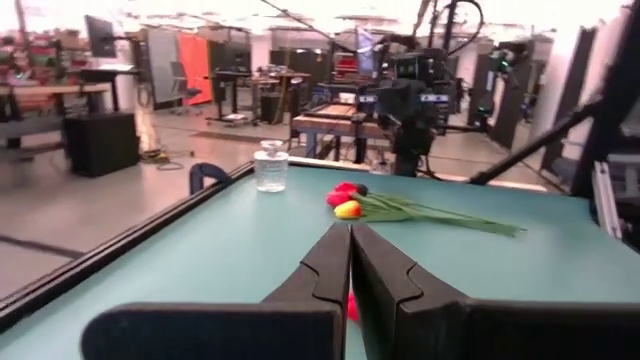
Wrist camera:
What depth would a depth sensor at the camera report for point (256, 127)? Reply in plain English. It's 5.46 m away.
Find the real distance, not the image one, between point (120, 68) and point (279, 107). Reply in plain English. Somewhere around 2.23 m.
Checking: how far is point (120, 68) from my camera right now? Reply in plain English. I'd estimate 3.76 m.
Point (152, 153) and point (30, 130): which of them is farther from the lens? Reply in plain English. That would be point (152, 153).
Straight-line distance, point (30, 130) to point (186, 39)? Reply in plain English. Best guess: 2.99 m.
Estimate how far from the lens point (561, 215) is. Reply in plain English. It's about 0.63 m away.
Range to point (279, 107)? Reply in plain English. Depth: 5.23 m.
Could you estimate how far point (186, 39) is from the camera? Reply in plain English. Roughly 5.20 m.
